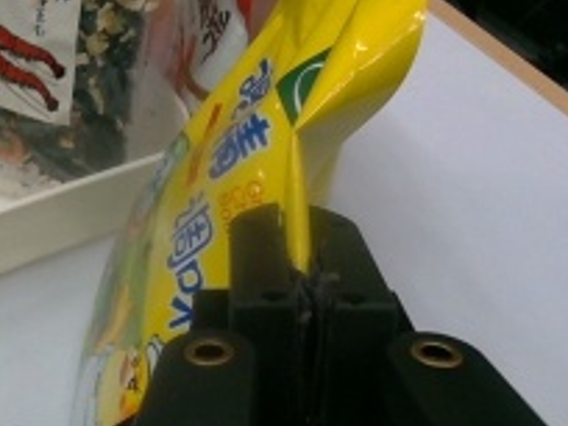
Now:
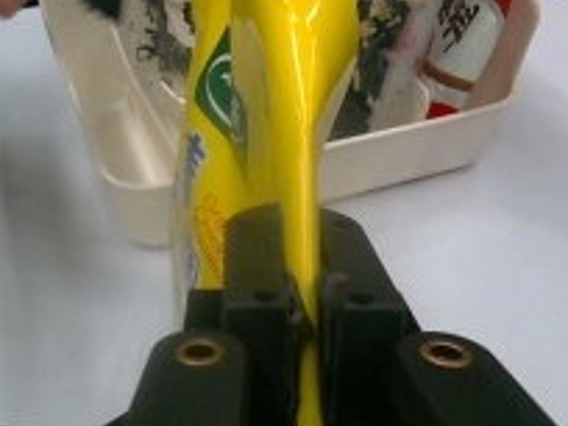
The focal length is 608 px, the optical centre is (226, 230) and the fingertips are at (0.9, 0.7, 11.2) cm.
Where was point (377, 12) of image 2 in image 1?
[105, 24]
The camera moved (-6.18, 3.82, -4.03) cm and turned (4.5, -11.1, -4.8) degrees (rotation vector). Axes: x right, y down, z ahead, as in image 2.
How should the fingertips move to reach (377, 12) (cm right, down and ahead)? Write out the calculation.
Same point in image 1: (105, 24)
Lens distortion: small
Corrected for the turn = (105, 24) rotated by (-4.5, 11.1, 4.8) degrees = (241, 75)
Disparity in x = 241 − 377 = -136 px
Pixels from centre = 241 − 226 = 15 px
Depth = (focal length × move right − pixels from centre × move ahead) / disparity = (608 × (-6.18) − 15 × (-4.03)) / (-136) = (-3757.44 − (-60.45)) / (-136) = -3696.99 / (-136) = 27.2 cm
Right of the camera = (x − centre x) × depth / focal length = (377 − 226) × 27.2 / 608 = 6.8 cm
Down from the camera = (y − centre y) × depth / focal length = (12 − 230) × 27.2 / 608 = -9.8 cm
Offset = (right, down, depth) − fingertips = (6.8, -9.8, 27.2) − (0.9, 0.7, 11.2) = (5.9, -10.5, 16.0) cm
Is that point where the fingertips would close? no
